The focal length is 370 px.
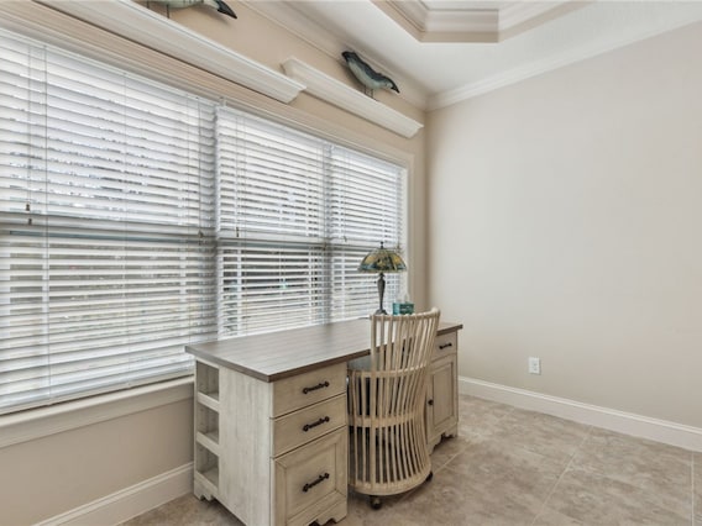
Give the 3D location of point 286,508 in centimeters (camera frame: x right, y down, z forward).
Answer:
(-25, 94, 141)

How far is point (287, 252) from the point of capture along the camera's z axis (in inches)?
94.7

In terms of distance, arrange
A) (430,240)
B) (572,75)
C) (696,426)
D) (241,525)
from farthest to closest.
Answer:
(430,240)
(572,75)
(696,426)
(241,525)

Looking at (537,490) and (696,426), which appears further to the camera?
(696,426)

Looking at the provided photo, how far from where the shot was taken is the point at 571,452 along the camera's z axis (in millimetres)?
2236

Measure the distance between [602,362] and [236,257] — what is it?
8.50 ft

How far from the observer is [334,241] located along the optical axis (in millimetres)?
2754

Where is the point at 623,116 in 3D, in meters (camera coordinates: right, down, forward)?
(1.85, -1.00, 2.55)

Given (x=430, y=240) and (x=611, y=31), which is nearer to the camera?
(x=611, y=31)

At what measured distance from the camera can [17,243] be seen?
4.65ft

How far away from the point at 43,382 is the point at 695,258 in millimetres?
3488

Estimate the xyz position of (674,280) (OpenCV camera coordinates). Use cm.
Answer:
(204, 11, 237)

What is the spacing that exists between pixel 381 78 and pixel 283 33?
81 cm

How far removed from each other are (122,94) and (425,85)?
2.48 m

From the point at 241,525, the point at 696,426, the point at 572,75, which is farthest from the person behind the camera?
the point at 572,75

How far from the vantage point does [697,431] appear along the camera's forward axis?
7.50 ft

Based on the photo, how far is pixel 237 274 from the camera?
212 centimetres

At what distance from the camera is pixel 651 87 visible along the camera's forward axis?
2.46 m

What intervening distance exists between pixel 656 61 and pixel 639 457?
2.49 meters

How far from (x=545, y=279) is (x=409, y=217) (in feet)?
4.01

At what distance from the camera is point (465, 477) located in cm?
197

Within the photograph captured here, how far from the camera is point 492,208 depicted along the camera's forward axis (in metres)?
3.17

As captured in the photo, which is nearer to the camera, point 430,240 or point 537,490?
point 537,490
